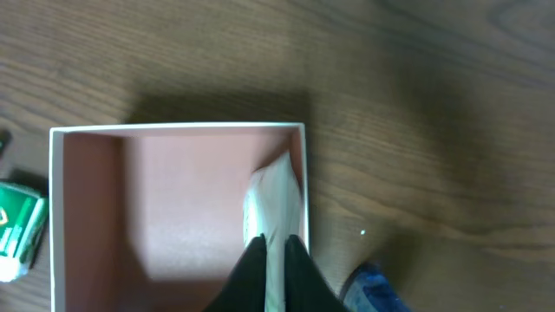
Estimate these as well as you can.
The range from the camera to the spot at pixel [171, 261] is 29.8 centimeters.
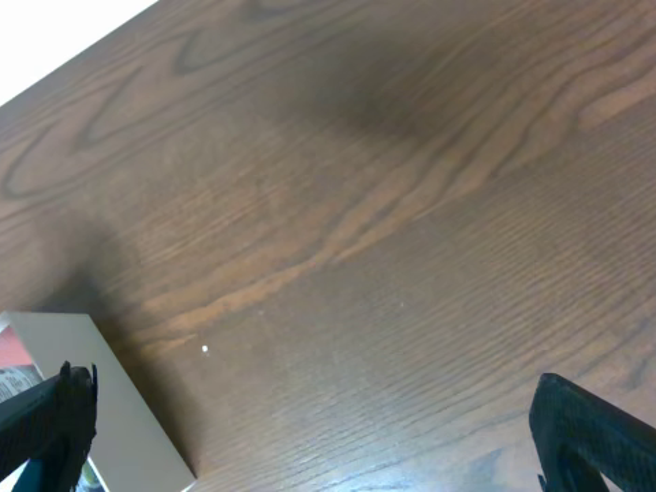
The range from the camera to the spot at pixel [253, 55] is 43.4 centimeters.
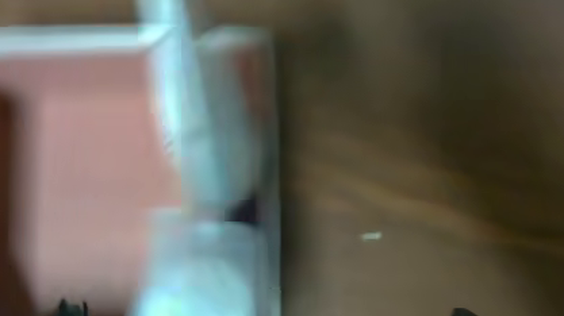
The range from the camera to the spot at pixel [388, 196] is 32.1 centimeters.
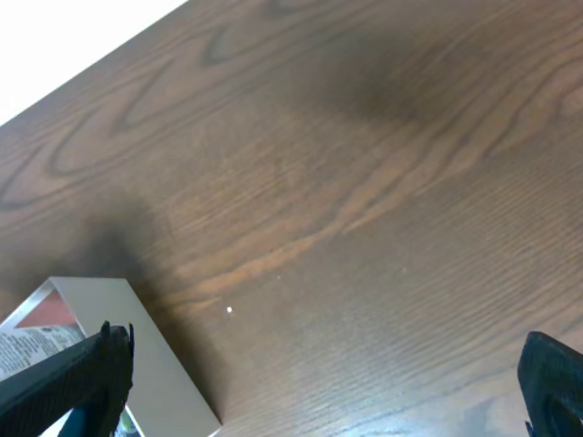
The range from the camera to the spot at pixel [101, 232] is 47.2 centimeters.
